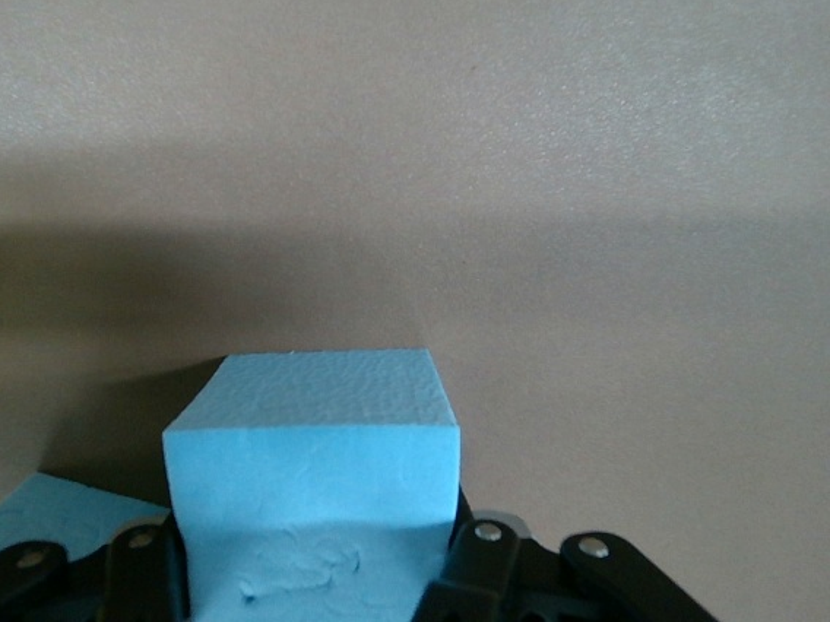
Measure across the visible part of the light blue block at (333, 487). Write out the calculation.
Real span: about 5.5 cm
Edges: (171, 491), (457, 484)
Apparent span = sqrt((457 - 171)^2 + (491 - 484)^2) = 286 px
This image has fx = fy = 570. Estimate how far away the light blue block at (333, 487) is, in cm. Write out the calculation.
Depth = focal length * real span / apparent span = 570 * 5.5 / 286 = 11.0 cm
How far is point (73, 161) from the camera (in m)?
0.159
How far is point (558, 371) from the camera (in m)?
0.170
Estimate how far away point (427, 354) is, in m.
0.161
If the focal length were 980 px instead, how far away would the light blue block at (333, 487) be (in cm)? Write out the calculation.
Depth = focal length * real span / apparent span = 980 * 5.5 / 286 = 18.8 cm
